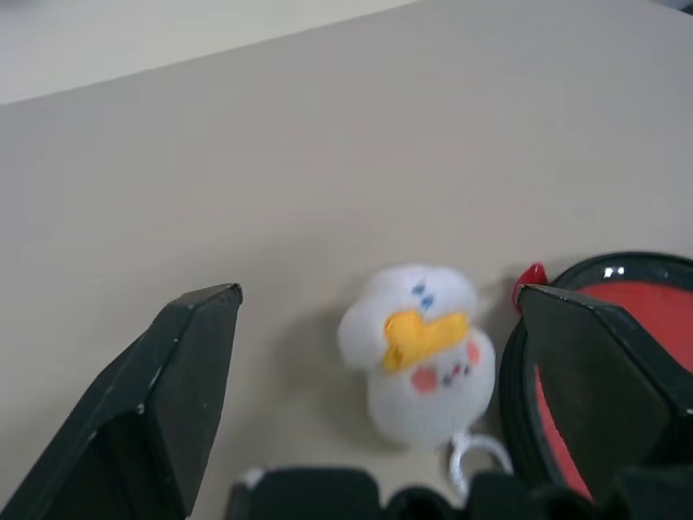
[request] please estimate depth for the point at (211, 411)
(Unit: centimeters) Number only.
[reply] 7.9
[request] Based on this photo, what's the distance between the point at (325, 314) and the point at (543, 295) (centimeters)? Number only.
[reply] 10.7
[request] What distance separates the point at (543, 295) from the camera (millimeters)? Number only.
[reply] 94
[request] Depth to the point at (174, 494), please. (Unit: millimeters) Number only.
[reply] 66
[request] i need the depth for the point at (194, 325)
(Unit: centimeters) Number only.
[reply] 7.5
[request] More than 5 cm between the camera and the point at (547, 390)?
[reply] Yes
